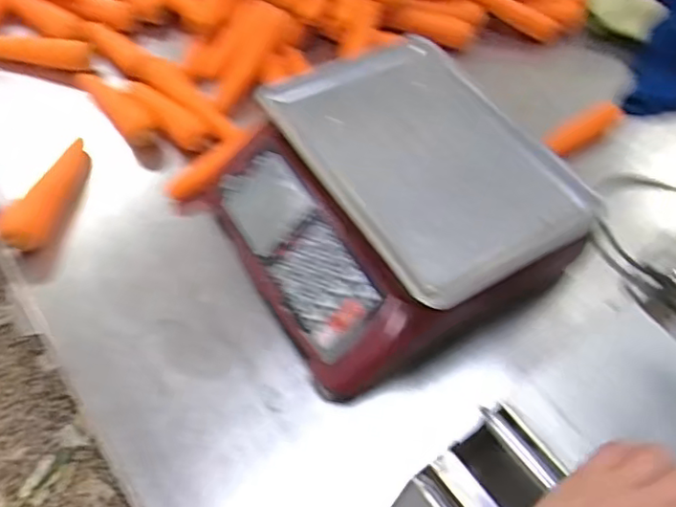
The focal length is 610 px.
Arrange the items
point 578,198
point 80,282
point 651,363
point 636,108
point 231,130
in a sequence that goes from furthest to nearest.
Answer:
point 636,108
point 231,130
point 80,282
point 578,198
point 651,363

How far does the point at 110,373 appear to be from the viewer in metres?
0.627

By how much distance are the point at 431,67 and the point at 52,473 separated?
3.910ft

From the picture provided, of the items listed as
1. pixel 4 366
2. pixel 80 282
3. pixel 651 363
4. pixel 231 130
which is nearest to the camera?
pixel 651 363

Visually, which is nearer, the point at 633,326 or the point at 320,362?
the point at 633,326

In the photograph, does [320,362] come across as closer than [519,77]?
Yes

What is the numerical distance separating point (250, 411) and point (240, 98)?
0.448m

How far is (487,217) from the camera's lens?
630 millimetres

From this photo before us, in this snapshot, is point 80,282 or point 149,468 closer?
point 149,468

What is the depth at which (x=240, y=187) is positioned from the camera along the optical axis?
0.710 meters

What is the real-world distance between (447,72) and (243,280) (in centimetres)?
35.5

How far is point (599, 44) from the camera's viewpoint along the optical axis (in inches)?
37.17

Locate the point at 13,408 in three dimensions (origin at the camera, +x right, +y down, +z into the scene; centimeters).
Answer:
(-75.8, 36.3, 143.2)

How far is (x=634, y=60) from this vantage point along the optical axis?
909 mm

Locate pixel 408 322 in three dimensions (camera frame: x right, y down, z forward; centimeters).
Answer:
(6.9, 6.8, 60.0)

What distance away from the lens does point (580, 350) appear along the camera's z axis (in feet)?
1.820

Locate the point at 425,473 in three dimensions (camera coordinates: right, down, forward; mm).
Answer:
(68, 172, 478)

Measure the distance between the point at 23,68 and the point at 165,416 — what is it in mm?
595

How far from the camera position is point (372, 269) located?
615 millimetres

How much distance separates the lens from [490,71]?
2.995 feet

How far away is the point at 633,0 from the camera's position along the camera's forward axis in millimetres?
958

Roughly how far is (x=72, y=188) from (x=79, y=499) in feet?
2.881

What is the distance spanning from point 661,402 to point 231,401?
39.8 centimetres
